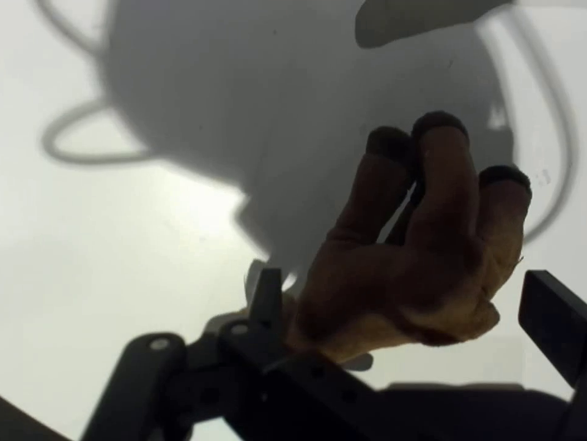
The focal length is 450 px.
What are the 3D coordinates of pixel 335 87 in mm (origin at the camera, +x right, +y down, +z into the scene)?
(25, -76, 258)

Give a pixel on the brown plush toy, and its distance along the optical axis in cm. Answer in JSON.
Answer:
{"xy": [414, 270], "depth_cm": 21.0}

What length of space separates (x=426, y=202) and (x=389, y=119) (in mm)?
69

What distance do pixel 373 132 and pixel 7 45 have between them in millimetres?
203

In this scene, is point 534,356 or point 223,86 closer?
point 223,86

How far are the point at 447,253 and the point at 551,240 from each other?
13.3cm

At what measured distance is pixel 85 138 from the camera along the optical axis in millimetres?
261

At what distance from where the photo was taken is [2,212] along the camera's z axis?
27.0 cm

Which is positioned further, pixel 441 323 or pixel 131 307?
pixel 131 307

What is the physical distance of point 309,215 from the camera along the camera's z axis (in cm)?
27.8

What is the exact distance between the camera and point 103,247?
0.913ft

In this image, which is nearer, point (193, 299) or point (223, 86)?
point (223, 86)

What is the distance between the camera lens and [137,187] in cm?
26.9

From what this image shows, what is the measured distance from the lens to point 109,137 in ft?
0.857

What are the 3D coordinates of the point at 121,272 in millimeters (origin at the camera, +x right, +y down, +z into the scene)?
(-105, 32, 283)

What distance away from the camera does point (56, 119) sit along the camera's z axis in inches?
10.14

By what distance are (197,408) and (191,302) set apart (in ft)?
0.595

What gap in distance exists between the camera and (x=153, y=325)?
0.293m
